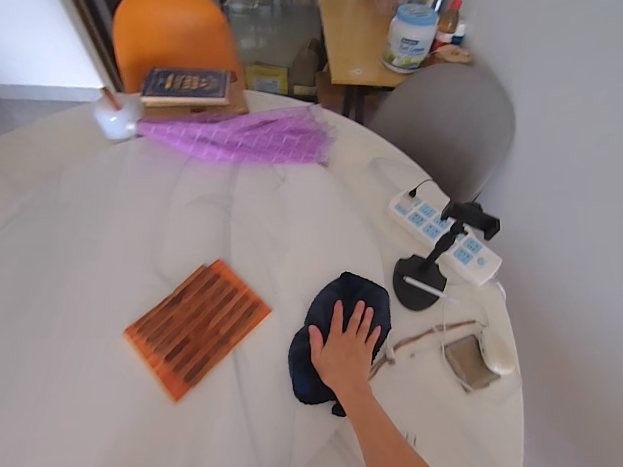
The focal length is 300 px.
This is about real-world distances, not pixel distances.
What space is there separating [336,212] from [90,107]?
70.4 centimetres

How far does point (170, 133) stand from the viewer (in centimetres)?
71.4

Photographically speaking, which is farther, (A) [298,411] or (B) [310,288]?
(B) [310,288]

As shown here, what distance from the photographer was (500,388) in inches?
21.06

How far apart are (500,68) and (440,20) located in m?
0.270

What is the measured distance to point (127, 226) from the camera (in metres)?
0.645

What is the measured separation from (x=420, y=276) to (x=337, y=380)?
30.0cm

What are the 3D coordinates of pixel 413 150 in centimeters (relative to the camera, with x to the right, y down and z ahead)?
(34.9, -28.3, 102.4)

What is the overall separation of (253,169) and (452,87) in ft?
2.115

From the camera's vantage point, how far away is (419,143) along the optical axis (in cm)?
100.5

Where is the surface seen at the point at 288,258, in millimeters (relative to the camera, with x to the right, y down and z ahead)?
(-47, 51, 611)

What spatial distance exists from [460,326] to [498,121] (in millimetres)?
595

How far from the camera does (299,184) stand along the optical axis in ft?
2.396

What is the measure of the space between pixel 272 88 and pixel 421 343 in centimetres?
205.5

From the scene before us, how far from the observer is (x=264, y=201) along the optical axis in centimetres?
68.9

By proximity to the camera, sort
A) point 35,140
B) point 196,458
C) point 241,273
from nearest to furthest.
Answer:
point 196,458, point 241,273, point 35,140

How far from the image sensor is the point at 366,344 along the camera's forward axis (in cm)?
51.7

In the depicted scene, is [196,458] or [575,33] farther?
[575,33]

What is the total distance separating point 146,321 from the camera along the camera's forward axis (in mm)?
509

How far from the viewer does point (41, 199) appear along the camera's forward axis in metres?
0.668

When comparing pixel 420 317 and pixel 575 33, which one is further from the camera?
pixel 575 33

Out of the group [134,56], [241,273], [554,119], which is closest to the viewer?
[241,273]

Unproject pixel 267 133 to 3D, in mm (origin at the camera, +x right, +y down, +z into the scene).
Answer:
(-110, -248, 745)
